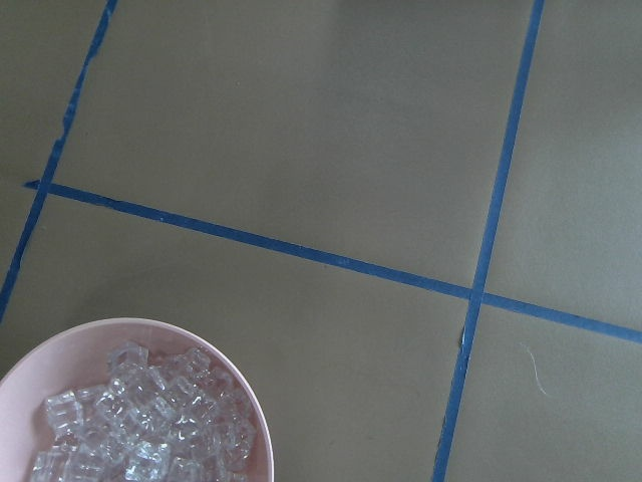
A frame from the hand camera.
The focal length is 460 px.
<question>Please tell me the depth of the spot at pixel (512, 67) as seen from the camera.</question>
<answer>0.439 meters</answer>
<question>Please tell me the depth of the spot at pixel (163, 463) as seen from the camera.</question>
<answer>0.347 meters</answer>
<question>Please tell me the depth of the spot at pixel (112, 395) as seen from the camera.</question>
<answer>0.356 meters</answer>
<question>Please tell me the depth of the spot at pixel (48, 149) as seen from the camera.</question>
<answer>0.428 meters</answer>
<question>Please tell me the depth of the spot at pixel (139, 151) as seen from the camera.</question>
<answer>0.427 meters</answer>
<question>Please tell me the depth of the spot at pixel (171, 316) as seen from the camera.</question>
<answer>0.405 meters</answer>
